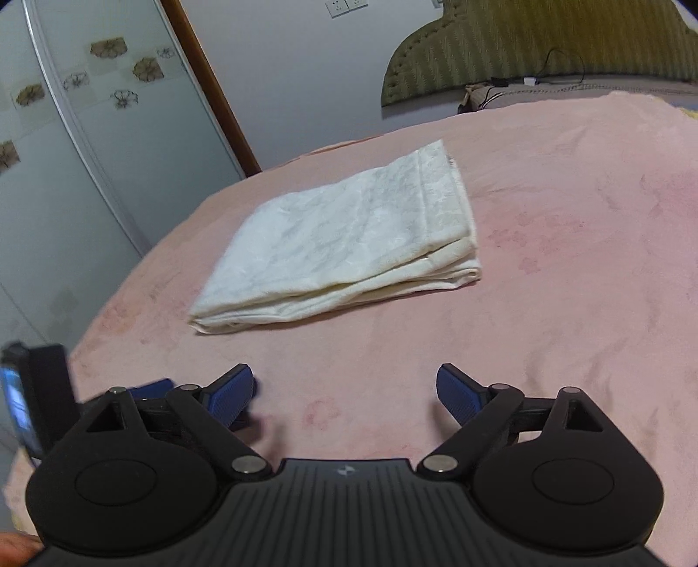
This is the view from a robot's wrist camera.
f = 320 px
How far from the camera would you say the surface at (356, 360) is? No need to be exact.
Approx. 23 cm
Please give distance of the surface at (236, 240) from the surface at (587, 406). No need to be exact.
Approx. 39 cm
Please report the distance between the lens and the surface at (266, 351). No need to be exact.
Approx. 27 cm
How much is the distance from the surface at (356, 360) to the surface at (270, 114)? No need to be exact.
Approx. 164 cm
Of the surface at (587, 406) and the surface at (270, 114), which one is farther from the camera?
The surface at (270, 114)
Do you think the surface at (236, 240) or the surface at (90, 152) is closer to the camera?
The surface at (236, 240)
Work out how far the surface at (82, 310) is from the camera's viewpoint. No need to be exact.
Approx. 73 cm
